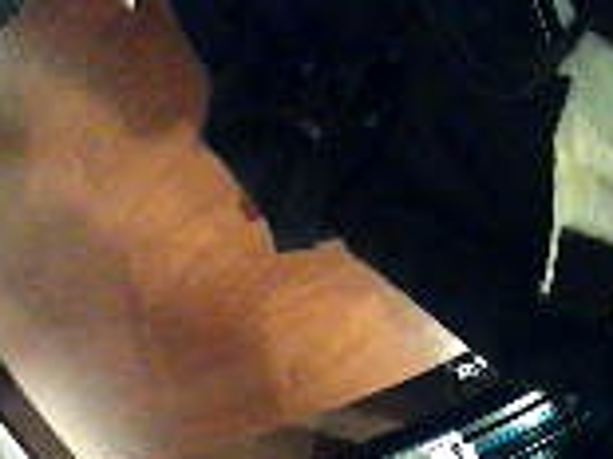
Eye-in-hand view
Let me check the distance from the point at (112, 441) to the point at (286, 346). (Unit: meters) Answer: 0.330
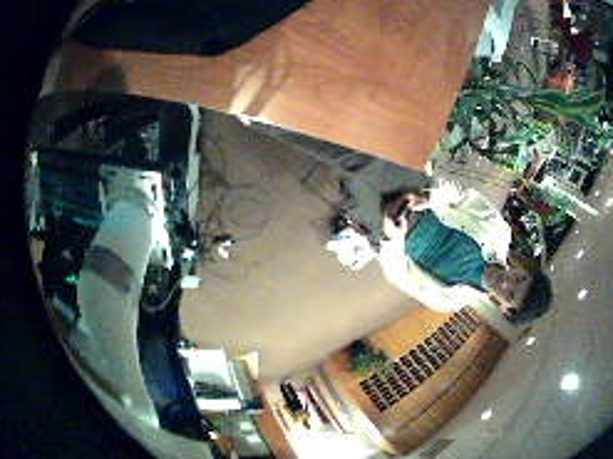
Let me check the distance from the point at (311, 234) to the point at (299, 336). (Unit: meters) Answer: 1.901
